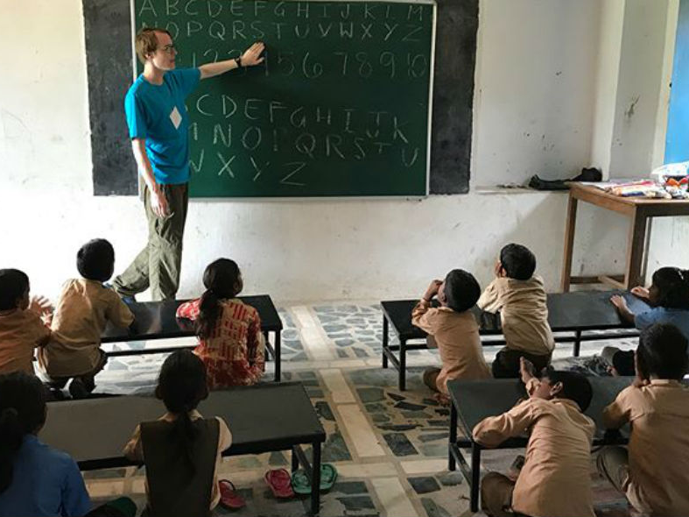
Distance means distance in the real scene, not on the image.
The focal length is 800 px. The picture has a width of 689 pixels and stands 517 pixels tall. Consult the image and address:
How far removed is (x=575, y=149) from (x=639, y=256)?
1.20m

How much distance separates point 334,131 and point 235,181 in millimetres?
729

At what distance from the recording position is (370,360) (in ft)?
14.3

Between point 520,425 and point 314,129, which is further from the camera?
point 314,129

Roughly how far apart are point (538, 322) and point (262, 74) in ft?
8.10

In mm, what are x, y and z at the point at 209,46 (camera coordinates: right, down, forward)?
(-831, -1309, 4939)

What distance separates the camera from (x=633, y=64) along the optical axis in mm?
5468

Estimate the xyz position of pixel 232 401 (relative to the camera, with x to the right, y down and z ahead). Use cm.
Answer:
(-39, 49, 276)

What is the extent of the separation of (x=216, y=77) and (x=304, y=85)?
0.55 metres

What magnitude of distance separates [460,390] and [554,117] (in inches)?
133

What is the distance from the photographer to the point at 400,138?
5317 mm

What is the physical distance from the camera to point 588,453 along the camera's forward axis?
2.34 m

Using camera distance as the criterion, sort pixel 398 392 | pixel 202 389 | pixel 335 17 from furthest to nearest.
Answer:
1. pixel 335 17
2. pixel 398 392
3. pixel 202 389

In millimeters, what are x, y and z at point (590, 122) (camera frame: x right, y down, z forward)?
(1777, -984, 5759)

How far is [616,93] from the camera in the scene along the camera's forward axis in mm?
5481

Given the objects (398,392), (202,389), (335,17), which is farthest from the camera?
(335,17)

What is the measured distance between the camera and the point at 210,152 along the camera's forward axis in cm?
511

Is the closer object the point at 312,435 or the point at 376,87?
the point at 312,435

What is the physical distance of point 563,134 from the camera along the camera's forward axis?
574 cm

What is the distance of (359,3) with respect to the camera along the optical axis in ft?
16.6

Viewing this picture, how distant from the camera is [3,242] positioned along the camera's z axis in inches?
200

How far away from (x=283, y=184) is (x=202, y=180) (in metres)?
0.52

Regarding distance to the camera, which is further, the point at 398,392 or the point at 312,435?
the point at 398,392
